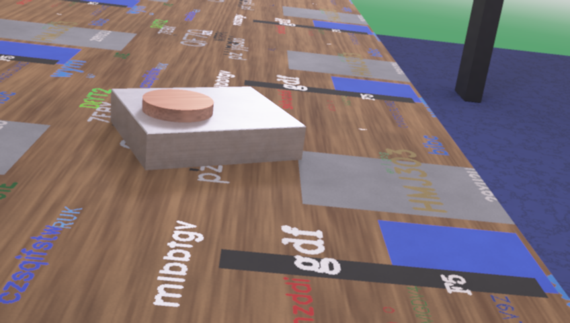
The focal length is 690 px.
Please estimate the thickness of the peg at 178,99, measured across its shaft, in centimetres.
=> 3.8
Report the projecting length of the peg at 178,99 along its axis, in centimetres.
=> 0.7
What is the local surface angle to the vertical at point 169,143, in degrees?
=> 0
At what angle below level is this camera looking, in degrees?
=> 21
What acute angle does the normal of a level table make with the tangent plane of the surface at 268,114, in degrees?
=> 90
